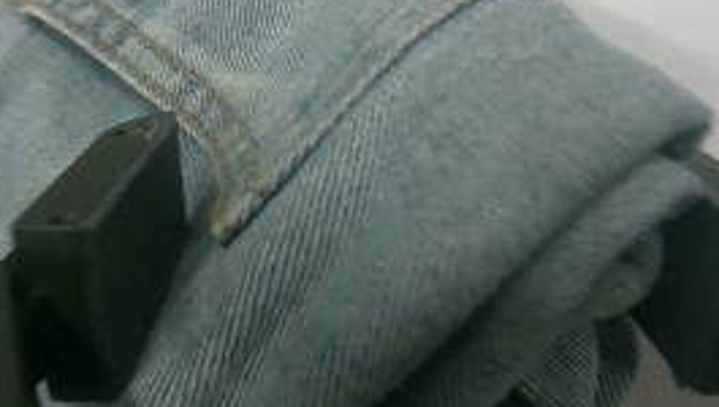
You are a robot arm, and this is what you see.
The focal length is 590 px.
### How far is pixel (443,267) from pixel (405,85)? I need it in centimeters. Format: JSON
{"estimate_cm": 2.5}

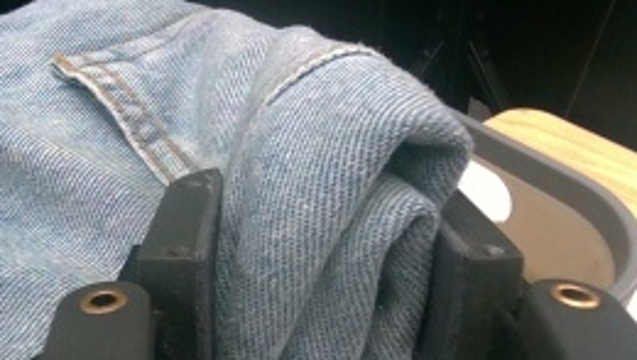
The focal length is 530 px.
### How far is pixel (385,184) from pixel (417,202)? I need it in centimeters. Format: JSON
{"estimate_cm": 0.6}

